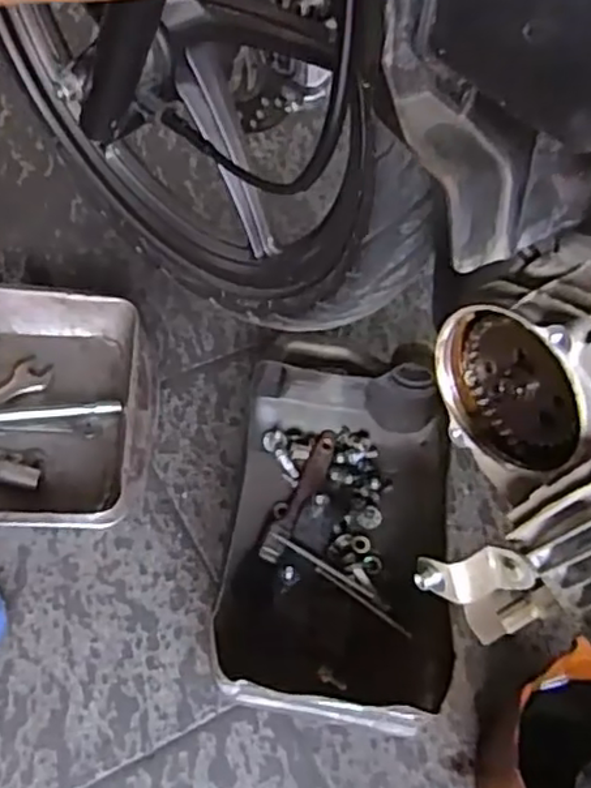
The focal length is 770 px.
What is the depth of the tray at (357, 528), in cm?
65.5
